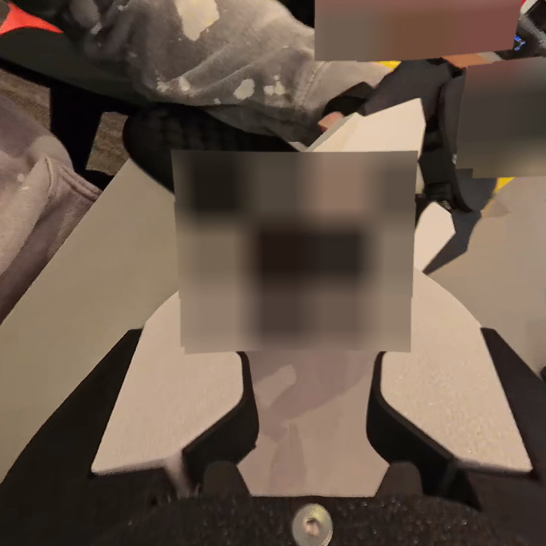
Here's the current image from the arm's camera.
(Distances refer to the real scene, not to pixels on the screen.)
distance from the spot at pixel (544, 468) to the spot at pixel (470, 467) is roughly 0.5 in
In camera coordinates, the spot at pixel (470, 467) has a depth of 2.2 in.
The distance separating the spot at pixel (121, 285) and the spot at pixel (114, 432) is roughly 6.7 in.
